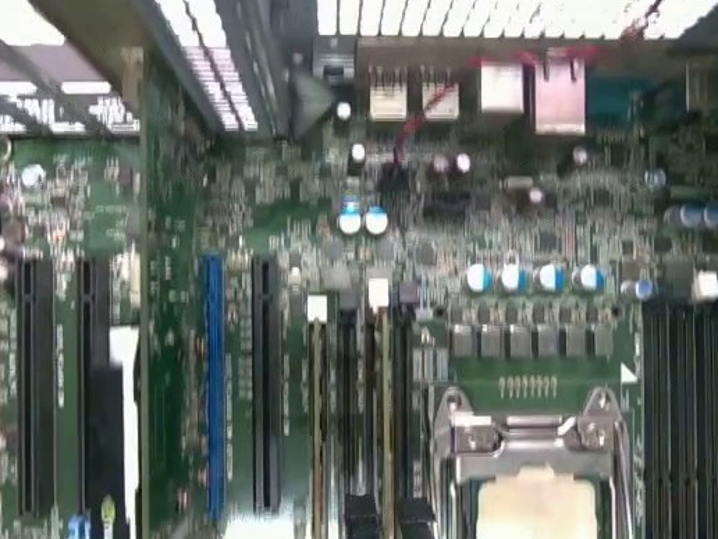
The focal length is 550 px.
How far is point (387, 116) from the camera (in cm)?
18.9
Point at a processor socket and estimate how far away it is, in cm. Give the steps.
Position in the image: (533, 504)
Edges: (430, 485), (629, 488)
Size in pixels = √((629 − 430)² + (488 − 485)²) = 199 px
Actual size ≈ 7.3 cm
Distance = focal length × actual size ÷ size in pixels = 550 × 7.3 ÷ 199 = 20.2 cm
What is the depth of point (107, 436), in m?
0.129
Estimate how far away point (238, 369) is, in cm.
20.0
